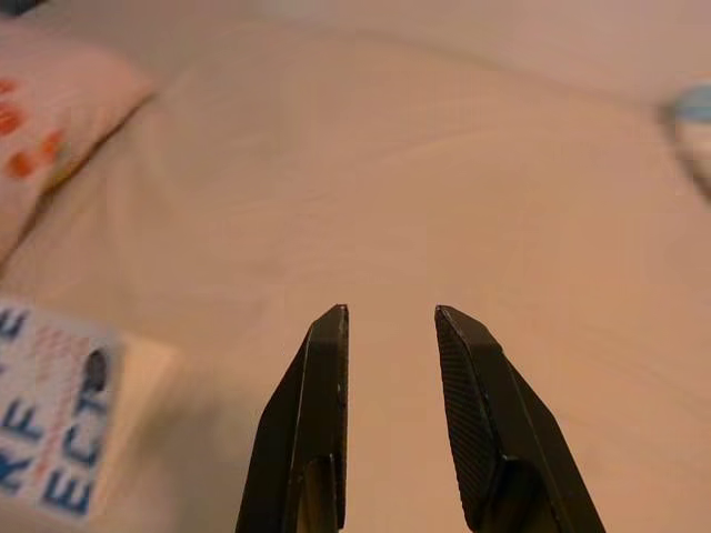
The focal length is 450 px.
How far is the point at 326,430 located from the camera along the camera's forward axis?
7.2cm

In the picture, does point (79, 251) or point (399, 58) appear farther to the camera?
point (399, 58)

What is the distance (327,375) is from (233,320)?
1.281ft

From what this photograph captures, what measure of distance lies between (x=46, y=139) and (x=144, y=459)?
14.85 inches

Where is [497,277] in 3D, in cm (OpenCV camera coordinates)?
(15.9, 1.7, 50.9)

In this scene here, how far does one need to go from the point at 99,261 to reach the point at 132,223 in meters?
0.060

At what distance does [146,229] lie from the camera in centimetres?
53.4

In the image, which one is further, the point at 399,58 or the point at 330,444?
the point at 399,58

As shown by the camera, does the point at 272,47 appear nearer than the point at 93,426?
No

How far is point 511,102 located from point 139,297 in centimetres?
66.0

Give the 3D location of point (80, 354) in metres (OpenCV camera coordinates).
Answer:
(-0.228, 0.077, 0.374)

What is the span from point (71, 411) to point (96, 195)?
310 mm

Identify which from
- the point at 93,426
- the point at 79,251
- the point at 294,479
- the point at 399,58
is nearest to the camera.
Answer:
the point at 294,479

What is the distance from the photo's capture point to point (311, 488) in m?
0.068

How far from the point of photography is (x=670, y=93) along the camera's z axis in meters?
0.842

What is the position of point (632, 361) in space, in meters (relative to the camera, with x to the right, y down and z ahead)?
(0.289, 0.104, 0.471)

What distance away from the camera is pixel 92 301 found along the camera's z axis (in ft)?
1.544

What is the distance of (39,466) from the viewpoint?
0.351 metres

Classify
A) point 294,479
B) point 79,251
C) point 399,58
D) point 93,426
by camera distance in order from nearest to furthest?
point 294,479
point 93,426
point 79,251
point 399,58

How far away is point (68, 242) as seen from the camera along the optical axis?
0.524m

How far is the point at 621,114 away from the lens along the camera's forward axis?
31.97 inches

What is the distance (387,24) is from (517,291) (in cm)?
60.7

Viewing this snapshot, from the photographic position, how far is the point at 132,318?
457 mm
